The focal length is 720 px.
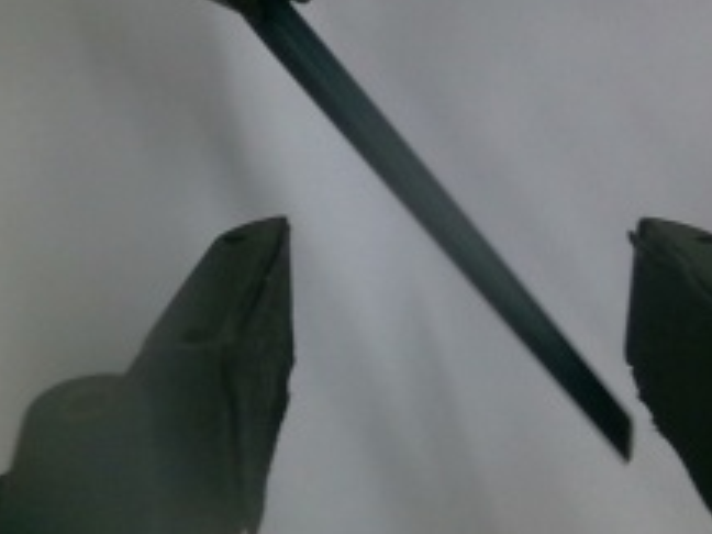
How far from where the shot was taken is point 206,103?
0.188 meters

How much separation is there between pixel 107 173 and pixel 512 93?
0.356 ft

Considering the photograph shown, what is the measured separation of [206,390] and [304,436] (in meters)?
0.094

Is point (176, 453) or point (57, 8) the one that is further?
point (57, 8)

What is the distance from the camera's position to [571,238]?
18.0 cm

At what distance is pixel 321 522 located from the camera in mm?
156

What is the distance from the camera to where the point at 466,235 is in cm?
10.8

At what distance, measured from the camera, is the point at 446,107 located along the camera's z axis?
19.1cm

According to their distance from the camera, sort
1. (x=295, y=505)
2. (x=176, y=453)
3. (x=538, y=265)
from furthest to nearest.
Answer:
(x=538, y=265), (x=295, y=505), (x=176, y=453)

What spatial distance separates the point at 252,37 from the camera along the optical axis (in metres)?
0.195

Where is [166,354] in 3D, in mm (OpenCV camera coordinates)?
(-18, 8, 71)

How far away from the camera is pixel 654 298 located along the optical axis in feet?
0.296

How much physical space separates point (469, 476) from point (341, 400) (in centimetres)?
3.3

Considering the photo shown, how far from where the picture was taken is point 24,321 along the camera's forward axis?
0.548ft

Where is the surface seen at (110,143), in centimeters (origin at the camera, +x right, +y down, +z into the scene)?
(-6.2, -3.1, 18.3)

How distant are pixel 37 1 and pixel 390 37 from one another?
9.7cm

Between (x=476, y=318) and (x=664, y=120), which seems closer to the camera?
(x=476, y=318)

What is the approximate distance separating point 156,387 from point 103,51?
0.147 meters

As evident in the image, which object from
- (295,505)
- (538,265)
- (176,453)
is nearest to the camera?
(176,453)

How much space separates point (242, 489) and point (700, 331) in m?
0.053

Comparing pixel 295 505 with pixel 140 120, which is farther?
pixel 140 120

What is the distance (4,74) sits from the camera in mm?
188

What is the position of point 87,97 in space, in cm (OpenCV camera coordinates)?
(-6.9, -4.4, 18.7)
